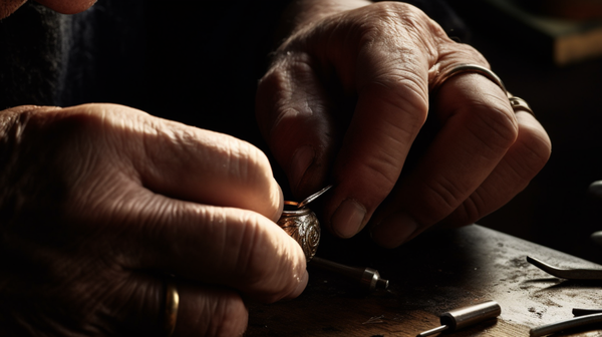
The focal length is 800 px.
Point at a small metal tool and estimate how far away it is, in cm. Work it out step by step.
Location: (353, 274)
Endpoints: (311, 259), (387, 285)
Size in pixels = sqrt((387 - 311)**2 + (285 - 259)**2) = 80 px
Physical size ~ 2.7 cm
Depth = focal length * physical size / size in pixels = 800 * 2.7 / 80 = 27.0 cm
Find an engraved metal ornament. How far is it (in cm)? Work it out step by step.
Location: (303, 224)
Endpoints: (300, 203), (307, 260)
Size in pixels = sqrt((307 - 300)**2 + (260 - 203)**2) = 57 px
Physical size ~ 2.0 cm
Depth = focal length * physical size / size in pixels = 800 * 2.0 / 57 = 28.1 cm
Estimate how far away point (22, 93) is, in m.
0.398
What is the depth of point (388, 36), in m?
0.320
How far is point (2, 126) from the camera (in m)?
0.226
